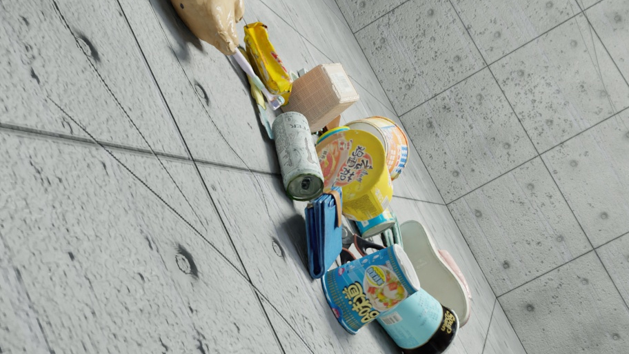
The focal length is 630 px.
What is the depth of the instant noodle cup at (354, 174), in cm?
108.2
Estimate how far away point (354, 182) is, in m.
1.17
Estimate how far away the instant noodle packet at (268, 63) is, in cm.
105.5
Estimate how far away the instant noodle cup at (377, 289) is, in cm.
86.4
